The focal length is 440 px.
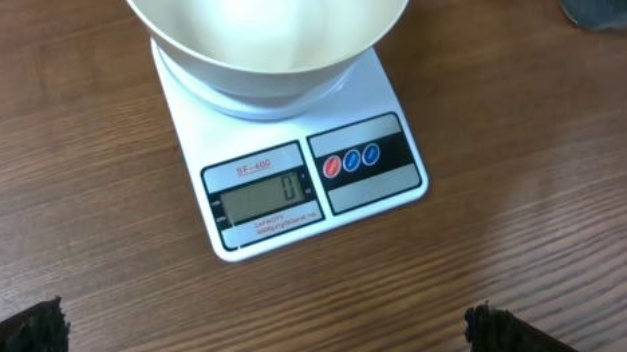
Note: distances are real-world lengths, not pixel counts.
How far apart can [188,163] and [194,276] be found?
0.07m

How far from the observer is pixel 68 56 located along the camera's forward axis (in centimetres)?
30.0

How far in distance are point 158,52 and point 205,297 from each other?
16.6 centimetres

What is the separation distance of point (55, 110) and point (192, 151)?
10.7 centimetres

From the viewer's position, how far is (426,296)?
299 mm

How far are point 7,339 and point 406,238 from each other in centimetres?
26.4

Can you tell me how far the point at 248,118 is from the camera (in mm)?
280

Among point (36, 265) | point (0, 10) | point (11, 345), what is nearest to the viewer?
point (11, 345)

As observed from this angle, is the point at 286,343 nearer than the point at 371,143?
Yes

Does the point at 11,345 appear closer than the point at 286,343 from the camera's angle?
Yes

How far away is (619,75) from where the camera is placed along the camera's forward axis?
15.02 inches

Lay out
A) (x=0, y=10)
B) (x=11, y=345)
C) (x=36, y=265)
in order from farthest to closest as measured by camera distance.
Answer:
(x=0, y=10)
(x=36, y=265)
(x=11, y=345)

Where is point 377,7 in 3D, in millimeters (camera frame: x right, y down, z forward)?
(38, -102, 266)

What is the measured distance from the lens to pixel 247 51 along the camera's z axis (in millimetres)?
282

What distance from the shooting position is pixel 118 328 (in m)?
0.26

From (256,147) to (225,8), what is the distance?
0.10 m

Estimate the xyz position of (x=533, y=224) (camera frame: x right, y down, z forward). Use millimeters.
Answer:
(159, 35, 328)

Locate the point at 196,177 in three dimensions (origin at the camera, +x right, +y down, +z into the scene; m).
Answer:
(-0.075, 0.001, 0.270)

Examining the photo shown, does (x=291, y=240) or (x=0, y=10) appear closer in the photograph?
(x=291, y=240)

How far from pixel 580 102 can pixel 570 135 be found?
1.32 inches

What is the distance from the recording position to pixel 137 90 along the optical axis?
0.990 ft

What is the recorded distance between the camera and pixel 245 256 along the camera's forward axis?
0.27 m

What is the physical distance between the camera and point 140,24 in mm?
317
